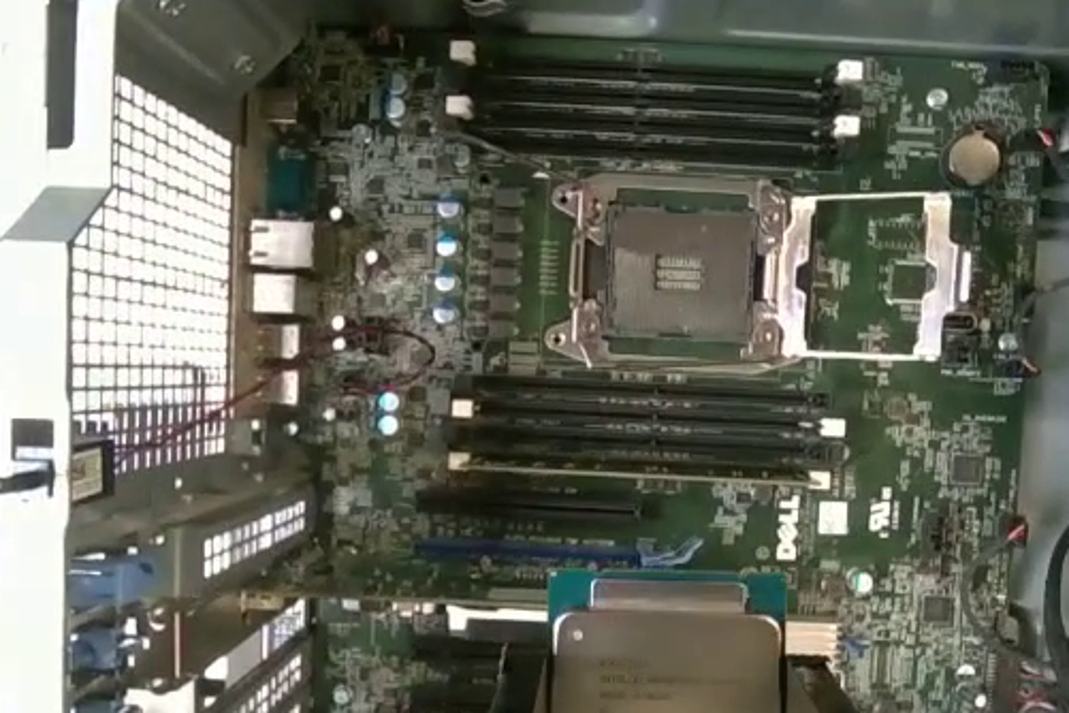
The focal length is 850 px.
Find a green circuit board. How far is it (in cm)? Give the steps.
Position in the image: (910, 487)
Opposite edges: (319, 364), (1020, 404)
Apparent size = sqrt((1020 - 319)**2 + (404 - 364)**2) = 702 px
Physical size ~ 28.5 cm
Distance = focal length * physical size / apparent size = 850 * 28.5 / 702 = 34.5 cm
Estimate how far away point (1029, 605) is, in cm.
36.0
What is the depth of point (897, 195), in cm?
30.7
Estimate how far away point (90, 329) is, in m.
0.223
